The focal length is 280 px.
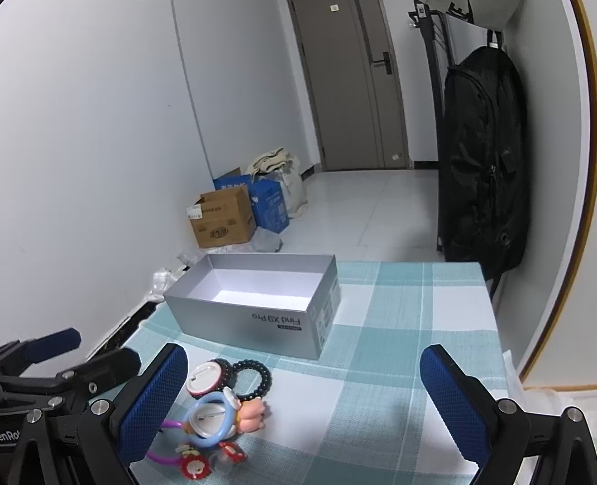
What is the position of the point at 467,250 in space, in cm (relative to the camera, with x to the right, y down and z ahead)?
(31.3, 0.9, 45.1)

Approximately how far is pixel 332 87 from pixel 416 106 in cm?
75.2

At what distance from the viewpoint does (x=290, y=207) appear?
5.520ft

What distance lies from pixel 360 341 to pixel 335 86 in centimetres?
248.8

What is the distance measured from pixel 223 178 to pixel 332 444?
1407 millimetres

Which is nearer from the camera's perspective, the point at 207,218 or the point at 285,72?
the point at 207,218

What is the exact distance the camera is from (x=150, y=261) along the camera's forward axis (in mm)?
1093

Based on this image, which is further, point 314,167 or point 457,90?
point 314,167

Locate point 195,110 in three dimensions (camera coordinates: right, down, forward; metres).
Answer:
(-0.537, -0.702, 1.279)

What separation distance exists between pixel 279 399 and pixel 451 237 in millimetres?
443

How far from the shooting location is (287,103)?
2.162 m

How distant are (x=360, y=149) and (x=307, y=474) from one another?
2568mm

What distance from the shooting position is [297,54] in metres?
2.138

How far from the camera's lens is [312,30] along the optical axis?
6.562 feet

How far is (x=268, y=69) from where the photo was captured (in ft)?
6.120

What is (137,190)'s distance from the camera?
101.9 centimetres

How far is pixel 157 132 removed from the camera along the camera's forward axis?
1.084 metres

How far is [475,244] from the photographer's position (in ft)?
1.411

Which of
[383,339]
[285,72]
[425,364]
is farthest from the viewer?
[285,72]

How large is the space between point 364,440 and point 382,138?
2485 mm

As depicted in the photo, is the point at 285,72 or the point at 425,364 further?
the point at 285,72

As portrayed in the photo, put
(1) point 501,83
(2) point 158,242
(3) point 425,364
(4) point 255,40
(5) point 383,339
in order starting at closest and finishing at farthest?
(3) point 425,364
(5) point 383,339
(1) point 501,83
(2) point 158,242
(4) point 255,40

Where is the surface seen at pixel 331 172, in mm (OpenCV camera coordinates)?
(317, -676, 2606)
